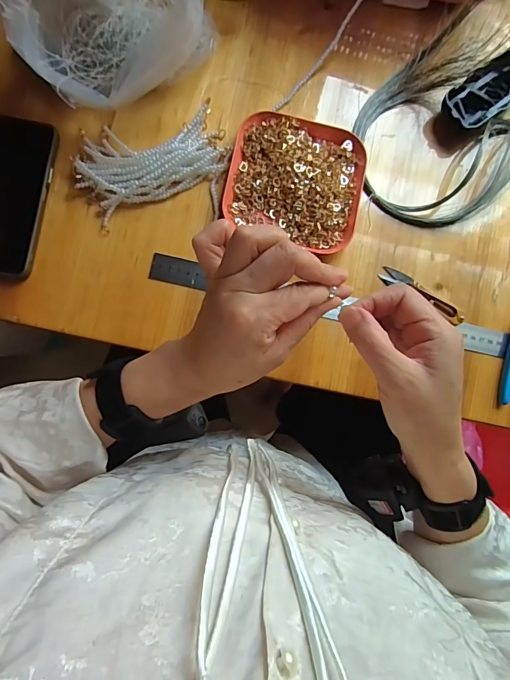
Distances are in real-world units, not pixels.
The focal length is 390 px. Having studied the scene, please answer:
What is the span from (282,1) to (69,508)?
1.883ft

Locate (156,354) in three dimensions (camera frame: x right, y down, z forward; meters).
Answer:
(-0.074, 0.012, 0.297)

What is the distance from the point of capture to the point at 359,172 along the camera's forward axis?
440 millimetres

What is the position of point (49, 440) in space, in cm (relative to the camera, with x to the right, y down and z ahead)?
(-15.4, 7.7, 29.1)

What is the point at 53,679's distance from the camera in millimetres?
139

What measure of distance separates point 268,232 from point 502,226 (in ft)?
1.163

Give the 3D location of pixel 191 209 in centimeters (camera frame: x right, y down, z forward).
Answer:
(-6.9, -14.0, 43.7)

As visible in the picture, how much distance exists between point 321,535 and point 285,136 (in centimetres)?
39.0

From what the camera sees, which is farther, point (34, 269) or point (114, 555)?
point (34, 269)

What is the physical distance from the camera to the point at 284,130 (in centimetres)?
43.3

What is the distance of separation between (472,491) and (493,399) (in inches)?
7.30

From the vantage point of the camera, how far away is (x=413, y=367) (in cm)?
24.2

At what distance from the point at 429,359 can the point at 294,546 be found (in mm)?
140

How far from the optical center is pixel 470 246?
0.449 m

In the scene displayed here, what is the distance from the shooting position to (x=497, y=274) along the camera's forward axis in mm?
446

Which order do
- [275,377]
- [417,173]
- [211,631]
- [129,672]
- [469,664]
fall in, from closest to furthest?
[129,672] → [211,631] → [469,664] → [275,377] → [417,173]

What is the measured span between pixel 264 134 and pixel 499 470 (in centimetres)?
98.4

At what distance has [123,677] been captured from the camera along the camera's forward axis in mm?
146

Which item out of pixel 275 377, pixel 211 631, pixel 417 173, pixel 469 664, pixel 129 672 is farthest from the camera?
pixel 417 173

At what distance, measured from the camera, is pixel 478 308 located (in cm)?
43.8

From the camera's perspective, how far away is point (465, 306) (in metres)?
0.436

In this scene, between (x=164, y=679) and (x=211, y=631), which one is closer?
(x=164, y=679)

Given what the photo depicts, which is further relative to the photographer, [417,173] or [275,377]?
[417,173]
